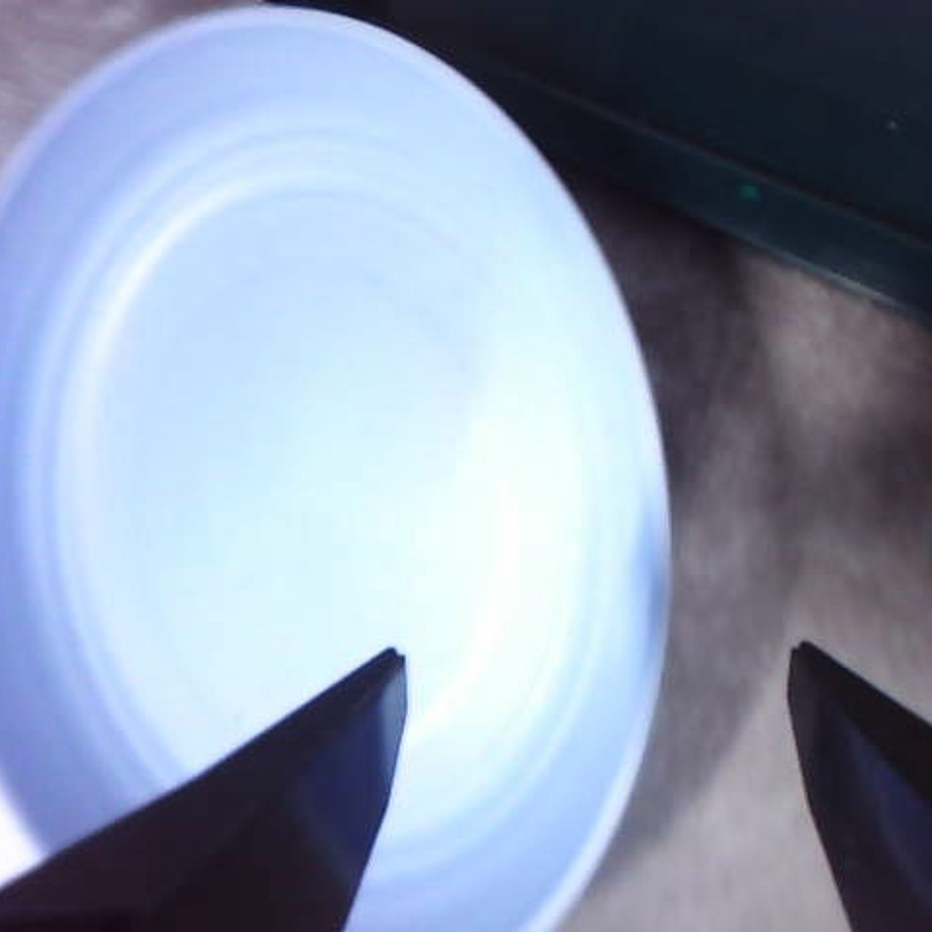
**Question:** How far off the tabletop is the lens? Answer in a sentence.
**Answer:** The camera is 147 millimeters above the tabletop.

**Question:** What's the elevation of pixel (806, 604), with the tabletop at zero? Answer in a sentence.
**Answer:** Pixel (806, 604) is 0 millimeters above the tabletop.

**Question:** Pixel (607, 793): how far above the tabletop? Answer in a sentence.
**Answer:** Pixel (607, 793) is 17 millimeters above the tabletop.

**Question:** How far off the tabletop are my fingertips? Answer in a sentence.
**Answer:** The tool tip's height over the tabletop is 37 millimeters.

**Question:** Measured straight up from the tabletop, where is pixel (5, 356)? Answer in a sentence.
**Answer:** Pixel (5, 356) is 16 millimeters above the tabletop.

